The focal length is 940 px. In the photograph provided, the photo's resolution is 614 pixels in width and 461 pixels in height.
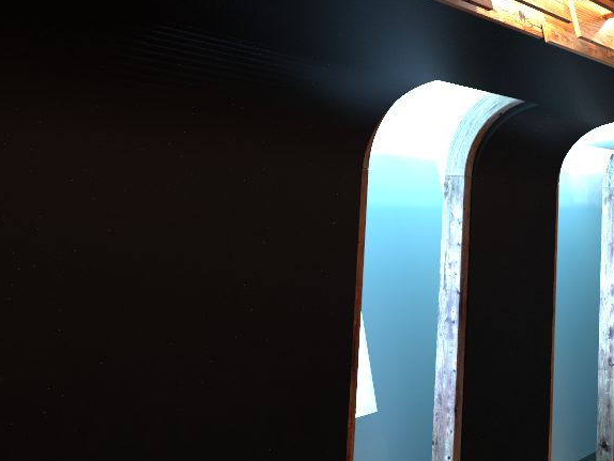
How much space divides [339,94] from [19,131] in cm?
196

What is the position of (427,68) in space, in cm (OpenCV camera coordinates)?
(69, -91, 526)

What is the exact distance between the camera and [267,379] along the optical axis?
5347 mm

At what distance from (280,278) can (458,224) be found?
2.12 m

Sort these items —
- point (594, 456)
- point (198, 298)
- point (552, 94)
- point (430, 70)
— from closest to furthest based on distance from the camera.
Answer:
point (198, 298) → point (430, 70) → point (552, 94) → point (594, 456)

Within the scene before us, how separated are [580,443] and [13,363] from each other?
7667 mm

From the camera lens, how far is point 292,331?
18.0 feet

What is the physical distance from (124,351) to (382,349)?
3609 millimetres

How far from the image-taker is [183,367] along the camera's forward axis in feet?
15.9

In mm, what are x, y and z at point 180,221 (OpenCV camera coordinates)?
(-619, -49, 4721)

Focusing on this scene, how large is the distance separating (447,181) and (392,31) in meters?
2.74

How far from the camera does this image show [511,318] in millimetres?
7687

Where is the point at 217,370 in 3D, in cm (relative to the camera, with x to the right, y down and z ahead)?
(-45, 70, 503)

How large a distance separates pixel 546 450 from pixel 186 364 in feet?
14.9

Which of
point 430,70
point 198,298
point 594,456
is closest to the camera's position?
point 198,298

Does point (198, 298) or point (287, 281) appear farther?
point (287, 281)

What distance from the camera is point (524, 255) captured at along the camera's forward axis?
7.81 m

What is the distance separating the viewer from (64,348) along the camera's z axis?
426 cm

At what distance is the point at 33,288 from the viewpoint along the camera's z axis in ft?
13.5

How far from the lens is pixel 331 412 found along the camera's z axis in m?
5.83

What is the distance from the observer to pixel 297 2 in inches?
154

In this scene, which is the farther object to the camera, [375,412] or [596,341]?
[596,341]

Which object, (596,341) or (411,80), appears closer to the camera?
(411,80)
